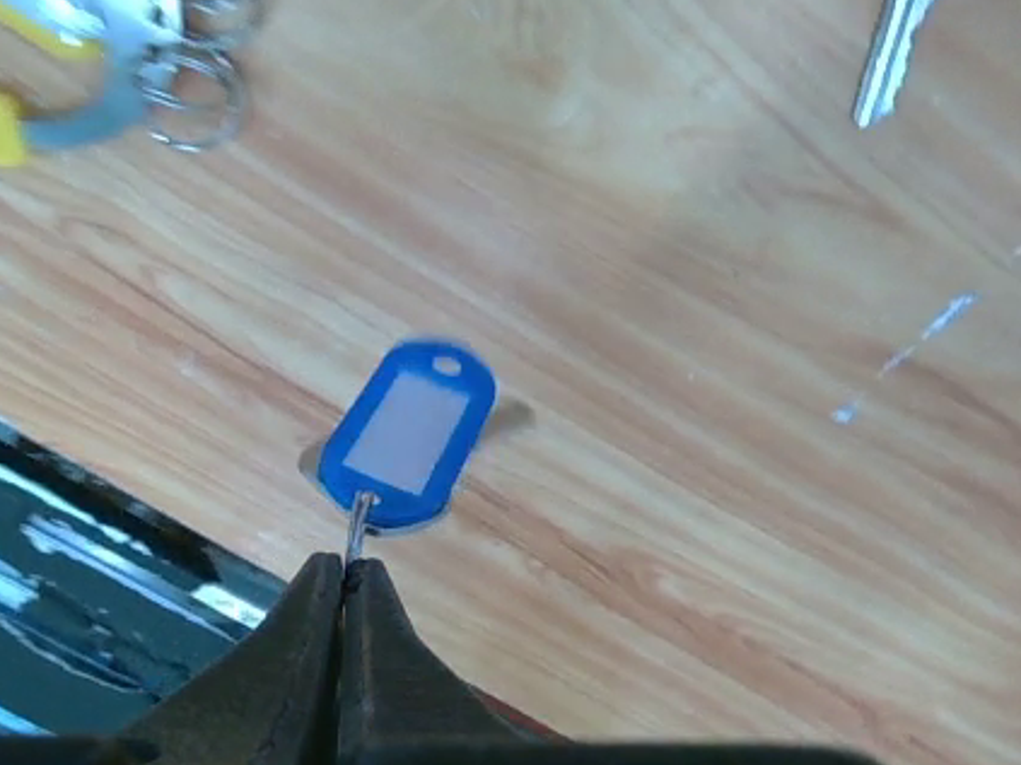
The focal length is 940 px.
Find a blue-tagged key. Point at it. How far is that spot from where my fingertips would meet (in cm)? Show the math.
Where the fingertips would meet: at (345, 581), depth ≈ 14.9 cm
Blue-tagged key: at (389, 464), depth ≈ 15.7 cm
Ahead = object depth − fingertip depth = 15.7 − 14.9 = 0.8 cm
Right of the fingertips ≈ 0.7 cm
Down from the fingertips ≈ -1.8 cm
Total distance = √(ahead² + right² + down²) = √(0.8² + 0.7² + (-1.8)²) = 2.1 cm
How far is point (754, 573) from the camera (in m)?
0.266
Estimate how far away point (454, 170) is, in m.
0.214
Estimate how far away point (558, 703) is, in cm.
31.3
